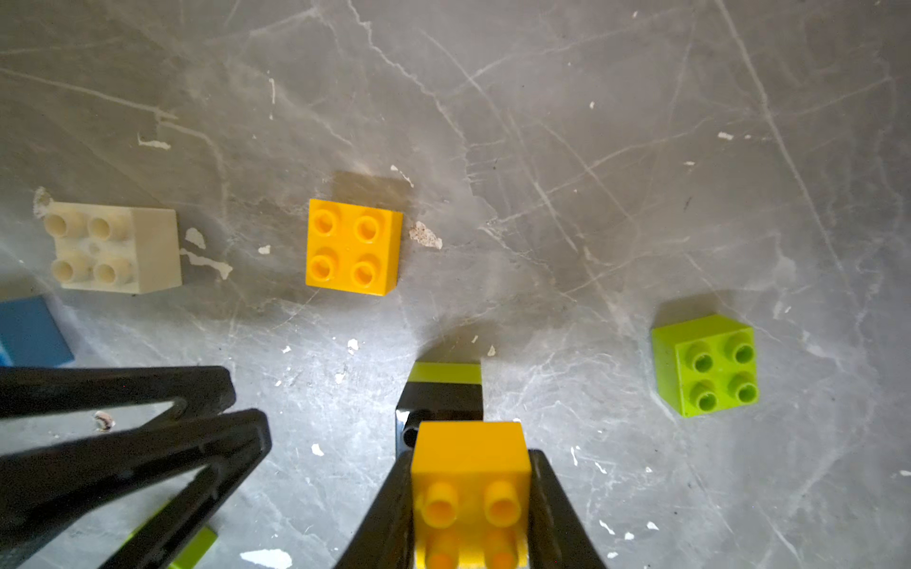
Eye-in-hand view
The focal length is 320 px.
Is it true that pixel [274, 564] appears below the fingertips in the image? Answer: yes
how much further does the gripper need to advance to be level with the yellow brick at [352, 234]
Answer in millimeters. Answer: 56 mm
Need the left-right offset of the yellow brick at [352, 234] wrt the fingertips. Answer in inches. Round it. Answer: left 2 in
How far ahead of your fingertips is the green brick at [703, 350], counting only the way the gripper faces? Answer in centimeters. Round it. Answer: 4 cm
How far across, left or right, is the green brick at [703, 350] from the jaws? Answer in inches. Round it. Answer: right 4 in
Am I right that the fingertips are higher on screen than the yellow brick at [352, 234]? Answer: no
